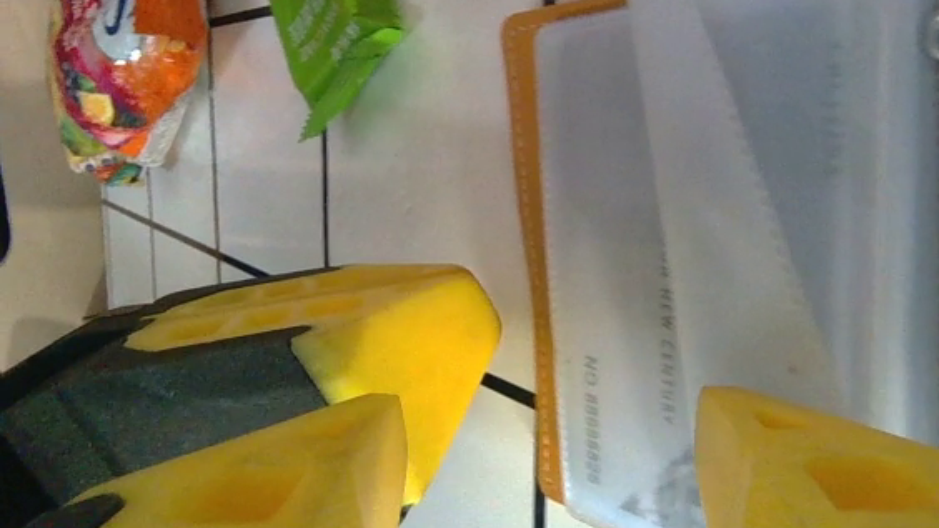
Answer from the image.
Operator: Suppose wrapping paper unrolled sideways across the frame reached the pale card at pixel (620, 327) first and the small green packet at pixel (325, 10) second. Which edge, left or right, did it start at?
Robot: Right
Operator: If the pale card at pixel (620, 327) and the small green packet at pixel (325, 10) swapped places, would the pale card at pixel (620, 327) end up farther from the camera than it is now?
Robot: Yes
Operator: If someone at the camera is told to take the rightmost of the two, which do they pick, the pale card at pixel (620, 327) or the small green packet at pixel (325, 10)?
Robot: The pale card
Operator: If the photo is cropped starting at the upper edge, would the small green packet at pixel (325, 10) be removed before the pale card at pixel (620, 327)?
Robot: Yes
